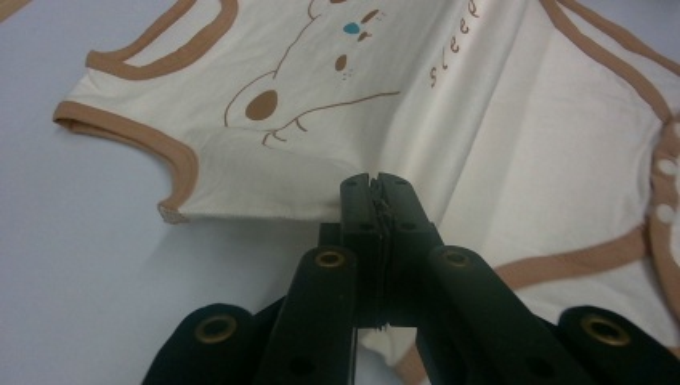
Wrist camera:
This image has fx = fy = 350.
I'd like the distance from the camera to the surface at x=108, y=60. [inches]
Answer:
10 in.
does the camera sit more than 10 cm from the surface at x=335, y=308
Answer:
Nope.
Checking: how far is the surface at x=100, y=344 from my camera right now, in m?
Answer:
0.16 m.
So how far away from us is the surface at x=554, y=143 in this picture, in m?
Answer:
0.19 m.
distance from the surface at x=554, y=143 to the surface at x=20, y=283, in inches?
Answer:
11 in.
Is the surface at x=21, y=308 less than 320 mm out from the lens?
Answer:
Yep.
